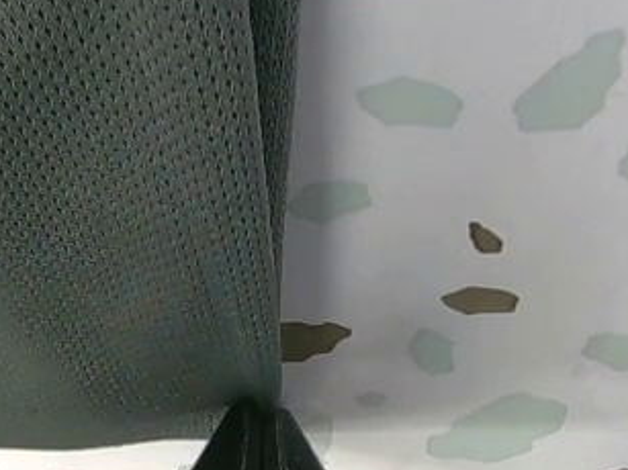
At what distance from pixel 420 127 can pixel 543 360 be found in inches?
1.86

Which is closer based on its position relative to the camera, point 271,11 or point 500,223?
point 271,11

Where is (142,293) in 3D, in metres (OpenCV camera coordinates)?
(-0.025, 0.008, 0.116)

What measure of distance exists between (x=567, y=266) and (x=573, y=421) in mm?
38

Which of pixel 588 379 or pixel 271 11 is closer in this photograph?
pixel 271 11

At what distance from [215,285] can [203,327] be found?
0.035 feet

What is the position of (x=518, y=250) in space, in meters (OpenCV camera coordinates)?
(0.027, 0.002, 0.109)

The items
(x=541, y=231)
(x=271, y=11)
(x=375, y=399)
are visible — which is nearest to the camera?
(x=271, y=11)

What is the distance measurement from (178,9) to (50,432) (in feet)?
0.318

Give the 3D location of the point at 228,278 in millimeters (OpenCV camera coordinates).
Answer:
(-12, 6, 111)

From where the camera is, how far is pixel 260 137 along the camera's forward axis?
0.096m

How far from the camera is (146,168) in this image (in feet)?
0.328

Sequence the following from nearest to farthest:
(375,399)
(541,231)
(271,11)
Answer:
1. (271,11)
2. (541,231)
3. (375,399)

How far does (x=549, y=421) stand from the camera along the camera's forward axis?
0.136 metres

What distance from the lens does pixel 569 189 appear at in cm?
10.1

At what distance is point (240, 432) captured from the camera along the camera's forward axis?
12.3 cm

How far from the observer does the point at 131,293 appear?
0.116 metres

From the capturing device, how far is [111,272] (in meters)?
0.114

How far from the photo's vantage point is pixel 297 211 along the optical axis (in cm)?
11.0

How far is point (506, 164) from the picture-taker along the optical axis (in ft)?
0.327

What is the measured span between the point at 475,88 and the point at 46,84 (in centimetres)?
4.9

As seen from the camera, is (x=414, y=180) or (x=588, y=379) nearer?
(x=414, y=180)

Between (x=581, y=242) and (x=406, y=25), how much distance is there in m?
0.038
